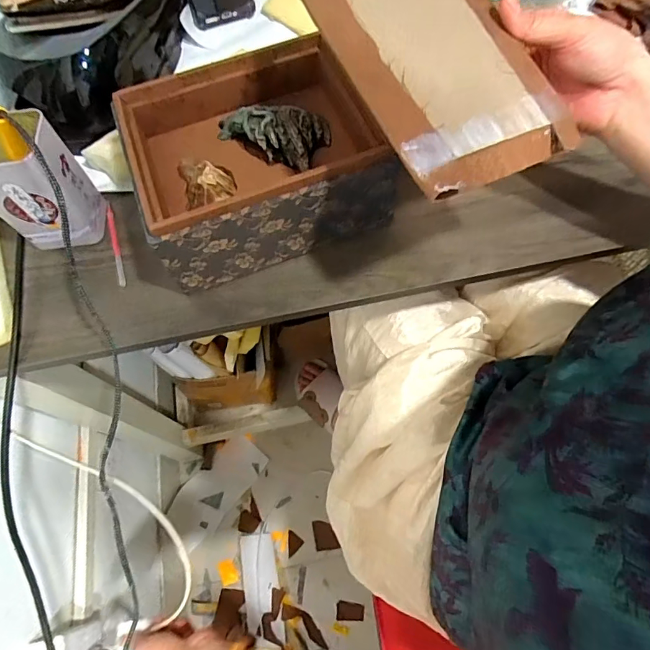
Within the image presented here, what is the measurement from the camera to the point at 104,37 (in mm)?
480

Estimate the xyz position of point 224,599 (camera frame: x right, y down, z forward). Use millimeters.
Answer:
(-212, 577, 940)

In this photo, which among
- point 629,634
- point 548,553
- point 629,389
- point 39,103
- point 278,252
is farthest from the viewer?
point 39,103

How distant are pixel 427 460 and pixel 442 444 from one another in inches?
0.96

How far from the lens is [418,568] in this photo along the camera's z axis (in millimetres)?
453

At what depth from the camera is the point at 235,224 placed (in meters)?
0.36

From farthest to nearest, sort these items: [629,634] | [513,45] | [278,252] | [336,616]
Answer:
1. [336,616]
2. [278,252]
3. [513,45]
4. [629,634]

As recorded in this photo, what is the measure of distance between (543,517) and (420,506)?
25.4cm

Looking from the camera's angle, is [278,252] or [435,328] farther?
[435,328]

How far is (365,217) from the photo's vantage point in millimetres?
421

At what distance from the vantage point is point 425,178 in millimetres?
273

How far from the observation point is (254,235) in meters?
0.39

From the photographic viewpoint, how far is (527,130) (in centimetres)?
29.8

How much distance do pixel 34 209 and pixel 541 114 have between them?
42.2 cm

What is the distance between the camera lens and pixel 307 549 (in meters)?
0.98

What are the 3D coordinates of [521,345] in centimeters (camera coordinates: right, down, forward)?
(23.2, 2.4, 52.9)

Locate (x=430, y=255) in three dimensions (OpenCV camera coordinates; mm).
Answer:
(103, -67, 435)

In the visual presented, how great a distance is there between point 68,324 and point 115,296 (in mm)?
49

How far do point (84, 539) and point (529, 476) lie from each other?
2.114 feet

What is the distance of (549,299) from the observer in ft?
1.67

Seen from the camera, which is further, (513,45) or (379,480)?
(379,480)

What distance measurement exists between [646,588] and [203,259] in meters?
0.35

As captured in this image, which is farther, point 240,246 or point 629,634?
point 240,246
